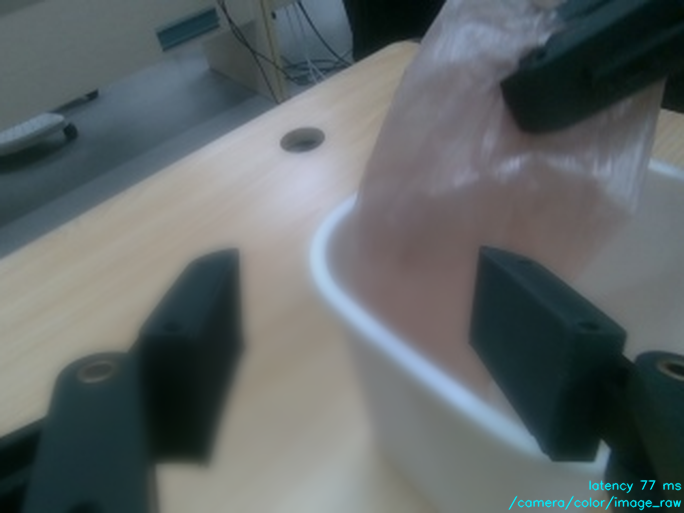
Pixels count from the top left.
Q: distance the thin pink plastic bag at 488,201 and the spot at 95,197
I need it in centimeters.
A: 168.6
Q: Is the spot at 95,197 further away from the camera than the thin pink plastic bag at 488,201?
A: yes
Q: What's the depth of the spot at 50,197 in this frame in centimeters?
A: 158.3
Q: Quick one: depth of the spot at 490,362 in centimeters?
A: 9.5
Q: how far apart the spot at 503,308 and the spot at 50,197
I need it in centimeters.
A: 185.6
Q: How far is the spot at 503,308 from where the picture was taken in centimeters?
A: 8.9
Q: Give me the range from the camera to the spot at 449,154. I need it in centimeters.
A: 13.6
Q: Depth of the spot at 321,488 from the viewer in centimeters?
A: 25.9
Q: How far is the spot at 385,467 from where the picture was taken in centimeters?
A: 26.4
